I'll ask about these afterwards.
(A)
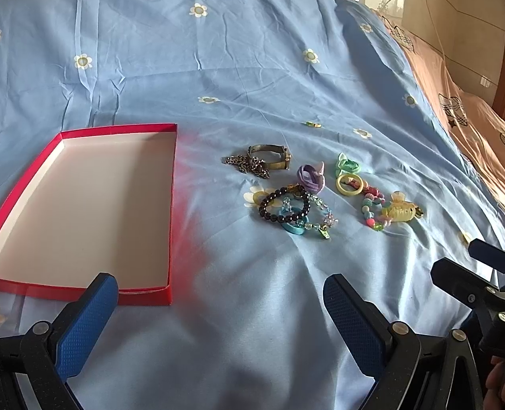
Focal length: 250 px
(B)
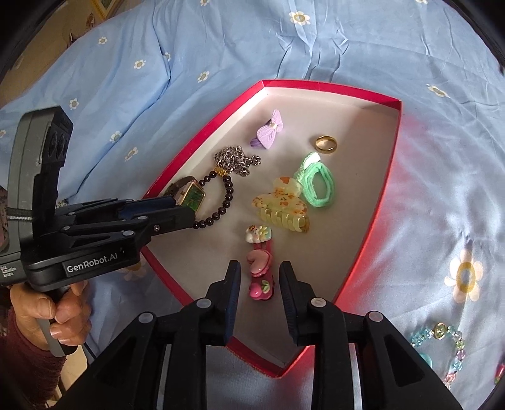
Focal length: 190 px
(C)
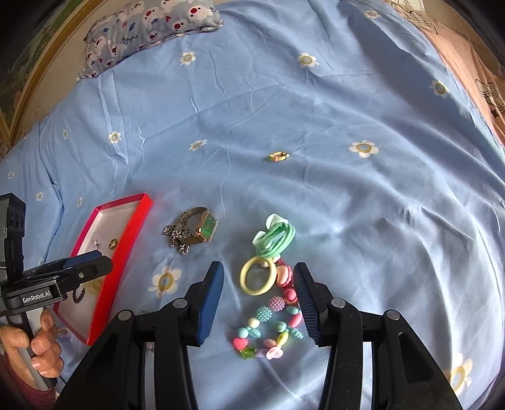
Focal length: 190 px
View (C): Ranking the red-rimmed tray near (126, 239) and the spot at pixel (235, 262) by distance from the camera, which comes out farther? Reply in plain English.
It would be the red-rimmed tray near (126, 239).
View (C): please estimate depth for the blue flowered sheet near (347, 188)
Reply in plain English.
About 200 mm.
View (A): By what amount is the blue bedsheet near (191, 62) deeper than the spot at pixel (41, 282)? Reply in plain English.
360 mm, approximately.
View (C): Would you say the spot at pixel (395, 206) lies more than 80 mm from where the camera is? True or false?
True.
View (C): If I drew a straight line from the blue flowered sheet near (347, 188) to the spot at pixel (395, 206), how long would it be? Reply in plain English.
Looks like 59 mm.
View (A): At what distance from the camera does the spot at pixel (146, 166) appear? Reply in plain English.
306 mm or so.
